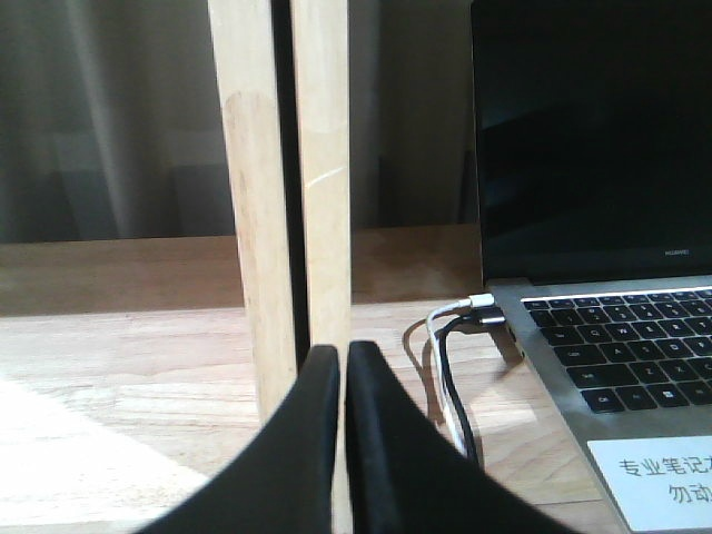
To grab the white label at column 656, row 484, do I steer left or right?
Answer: right
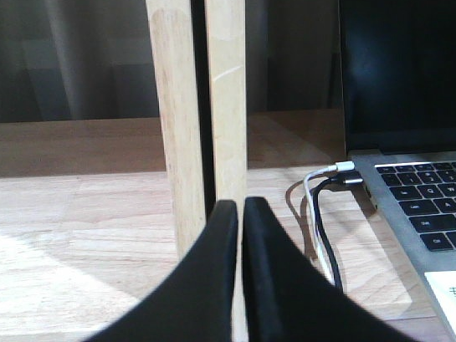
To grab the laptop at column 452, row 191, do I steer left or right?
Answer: right
